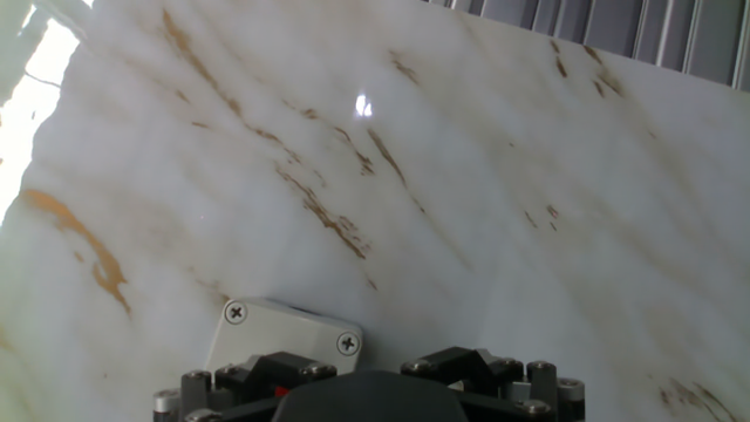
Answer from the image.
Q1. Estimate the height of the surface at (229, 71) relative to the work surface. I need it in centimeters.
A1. It's 0.0 cm up.

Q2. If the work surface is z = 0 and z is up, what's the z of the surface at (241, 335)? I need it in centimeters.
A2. It's 8.2 cm up.

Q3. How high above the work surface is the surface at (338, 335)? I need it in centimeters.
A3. It's 8.2 cm up.

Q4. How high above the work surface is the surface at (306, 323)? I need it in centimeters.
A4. It's 8.2 cm up.

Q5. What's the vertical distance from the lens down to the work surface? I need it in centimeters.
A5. It's 36.0 cm up.

